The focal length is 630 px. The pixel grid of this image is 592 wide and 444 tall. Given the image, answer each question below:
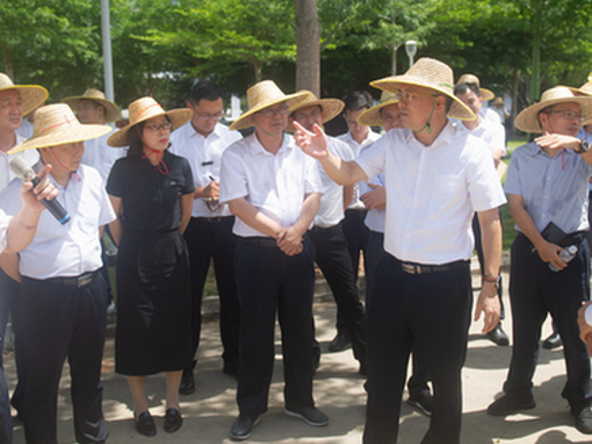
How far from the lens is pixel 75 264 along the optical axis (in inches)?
141

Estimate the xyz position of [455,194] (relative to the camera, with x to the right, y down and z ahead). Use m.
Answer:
(0.84, -0.14, 3.26)

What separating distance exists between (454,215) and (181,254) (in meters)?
1.90

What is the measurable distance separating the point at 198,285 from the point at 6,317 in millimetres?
1354

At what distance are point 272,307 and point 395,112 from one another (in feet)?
5.84

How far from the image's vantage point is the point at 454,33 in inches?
1202

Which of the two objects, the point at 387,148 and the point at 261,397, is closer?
the point at 387,148

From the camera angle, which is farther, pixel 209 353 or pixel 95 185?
pixel 209 353

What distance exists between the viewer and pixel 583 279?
13.1 feet

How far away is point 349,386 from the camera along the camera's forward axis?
15.7 ft

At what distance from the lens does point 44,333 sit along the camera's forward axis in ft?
11.6

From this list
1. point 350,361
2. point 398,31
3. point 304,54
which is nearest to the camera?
point 350,361

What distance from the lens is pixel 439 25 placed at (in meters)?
29.1

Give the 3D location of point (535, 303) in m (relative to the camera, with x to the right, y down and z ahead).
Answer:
(1.61, 0.55, 4.11)

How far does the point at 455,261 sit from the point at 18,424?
124 inches

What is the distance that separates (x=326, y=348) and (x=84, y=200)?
2.75m

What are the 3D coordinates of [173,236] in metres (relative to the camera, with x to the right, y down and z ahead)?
(-0.81, 0.10, 4.24)

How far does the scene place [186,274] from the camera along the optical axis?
4.30 meters

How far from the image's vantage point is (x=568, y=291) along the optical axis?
3.97 metres

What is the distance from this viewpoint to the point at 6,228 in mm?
2762

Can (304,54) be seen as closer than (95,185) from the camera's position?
No

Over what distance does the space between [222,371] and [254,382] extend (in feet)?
3.59

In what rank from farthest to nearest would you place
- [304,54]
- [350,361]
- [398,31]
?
[398,31], [304,54], [350,361]
